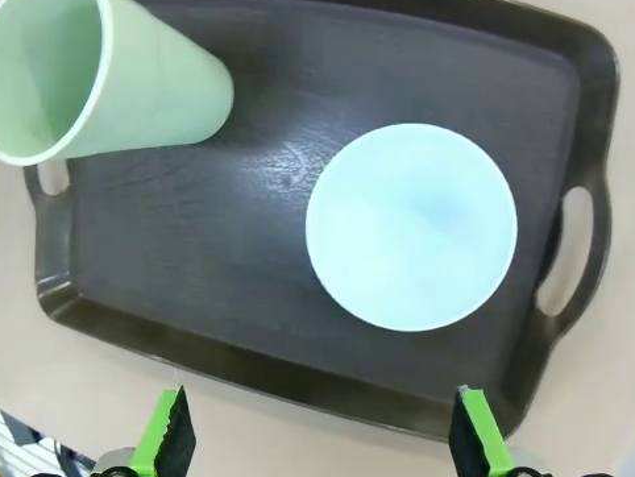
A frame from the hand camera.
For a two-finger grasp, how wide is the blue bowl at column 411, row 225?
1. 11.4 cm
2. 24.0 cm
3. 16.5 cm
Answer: 1. 11.4 cm
